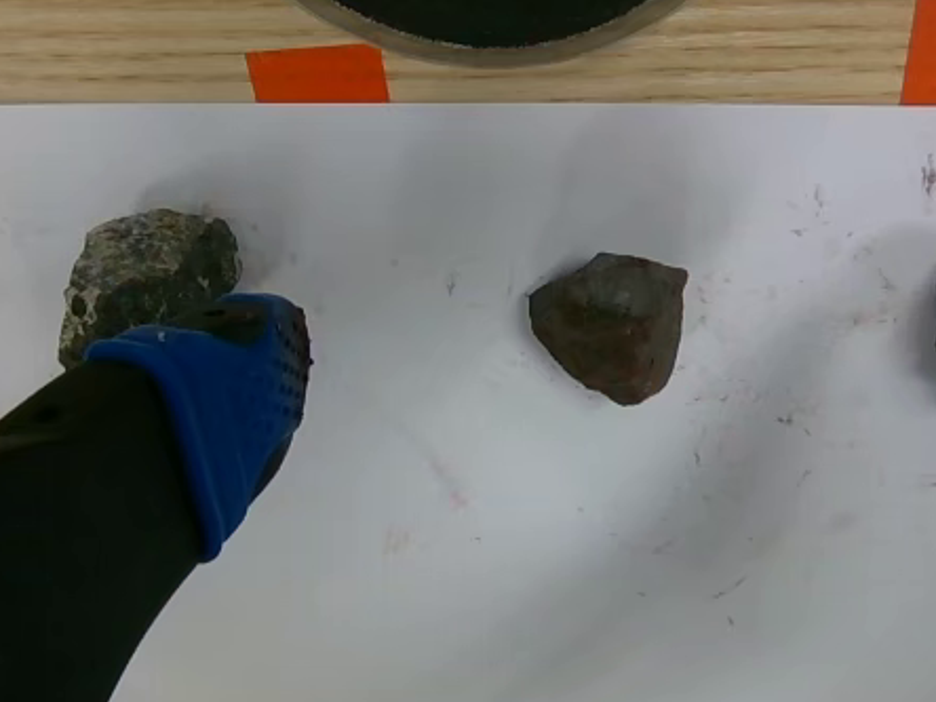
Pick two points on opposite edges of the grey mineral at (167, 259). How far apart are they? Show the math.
Real span: about 2.6 cm
Edges: (67, 303), (231, 232)
Span in the image = sqrt((231 - 67)^2 + (303 - 232)^2) = 179 px
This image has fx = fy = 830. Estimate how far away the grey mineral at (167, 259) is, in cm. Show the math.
Depth = focal length * real span / span in the image = 830 * 2.6 / 179 = 12.1 cm
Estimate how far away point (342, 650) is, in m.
0.171
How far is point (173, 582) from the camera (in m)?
0.088
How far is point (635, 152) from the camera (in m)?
0.133
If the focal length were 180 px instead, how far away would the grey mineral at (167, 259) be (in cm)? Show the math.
Depth = focal length * real span / span in the image = 180 * 2.6 / 179 = 2.6 cm
